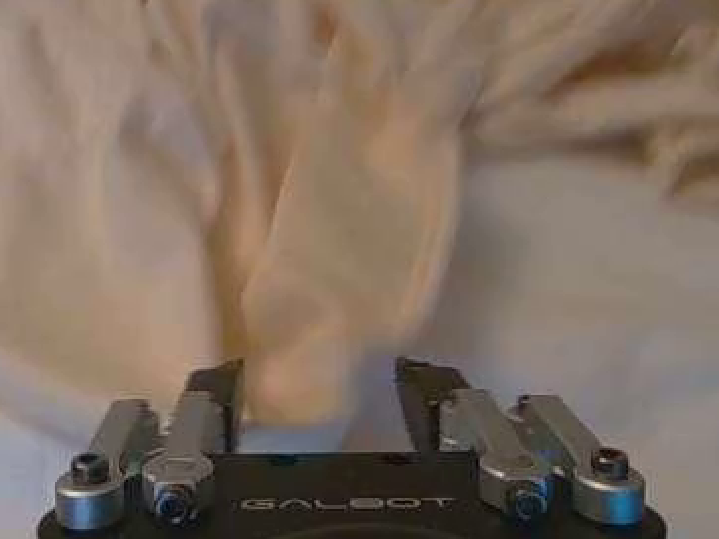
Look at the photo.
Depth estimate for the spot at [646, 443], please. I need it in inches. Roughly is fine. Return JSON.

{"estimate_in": 11}

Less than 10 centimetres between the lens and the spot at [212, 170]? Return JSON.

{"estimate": false}

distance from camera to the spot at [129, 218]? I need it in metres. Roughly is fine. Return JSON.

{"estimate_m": 0.30}

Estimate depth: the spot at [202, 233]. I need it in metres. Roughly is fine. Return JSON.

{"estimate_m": 0.29}

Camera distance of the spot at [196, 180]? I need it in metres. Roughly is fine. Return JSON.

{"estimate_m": 0.31}

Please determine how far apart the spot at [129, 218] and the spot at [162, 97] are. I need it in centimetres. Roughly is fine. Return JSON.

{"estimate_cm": 7}

